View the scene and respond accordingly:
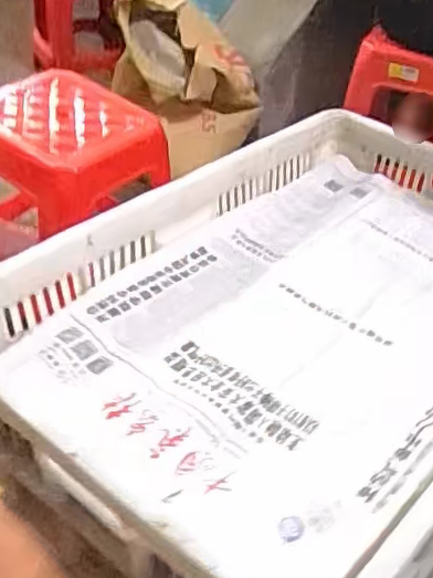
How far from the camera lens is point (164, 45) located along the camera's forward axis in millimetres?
1779

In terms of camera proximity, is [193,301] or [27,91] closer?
[193,301]

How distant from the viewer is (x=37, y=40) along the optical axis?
2405 mm

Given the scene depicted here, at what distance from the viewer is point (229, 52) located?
177.0cm

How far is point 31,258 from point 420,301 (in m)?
0.380

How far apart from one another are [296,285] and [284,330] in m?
0.066

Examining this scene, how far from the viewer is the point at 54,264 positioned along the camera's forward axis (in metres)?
0.654

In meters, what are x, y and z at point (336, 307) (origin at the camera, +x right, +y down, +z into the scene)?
(0.123, 0.020, 0.683)

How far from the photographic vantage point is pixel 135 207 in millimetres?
701

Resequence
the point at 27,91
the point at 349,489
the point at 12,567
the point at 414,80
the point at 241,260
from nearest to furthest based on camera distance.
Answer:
the point at 12,567
the point at 349,489
the point at 241,260
the point at 27,91
the point at 414,80

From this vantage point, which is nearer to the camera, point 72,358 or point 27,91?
point 72,358

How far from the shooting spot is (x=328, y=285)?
2.316 feet

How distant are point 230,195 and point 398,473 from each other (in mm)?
395

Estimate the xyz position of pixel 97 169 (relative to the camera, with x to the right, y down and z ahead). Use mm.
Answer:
(-211, -216, 1291)

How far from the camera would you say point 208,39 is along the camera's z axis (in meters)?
1.767

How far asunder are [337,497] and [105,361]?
9.53 inches

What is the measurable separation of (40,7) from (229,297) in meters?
1.957

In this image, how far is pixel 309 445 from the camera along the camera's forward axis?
1.819ft

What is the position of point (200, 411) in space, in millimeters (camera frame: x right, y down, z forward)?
(-12, 104, 576)

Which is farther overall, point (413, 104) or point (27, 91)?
point (413, 104)

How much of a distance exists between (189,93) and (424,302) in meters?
1.207

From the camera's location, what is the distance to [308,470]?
0.531 m

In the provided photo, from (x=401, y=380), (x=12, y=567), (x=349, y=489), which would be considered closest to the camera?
(x=12, y=567)
